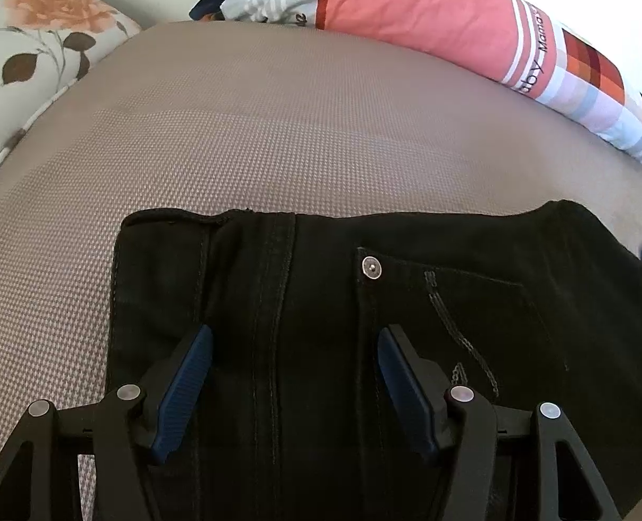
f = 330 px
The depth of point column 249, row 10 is 36 cm.
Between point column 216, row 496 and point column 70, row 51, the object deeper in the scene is point column 70, row 51.
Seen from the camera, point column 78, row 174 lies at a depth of 17 cm.
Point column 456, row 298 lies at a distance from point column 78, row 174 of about 24 cm.
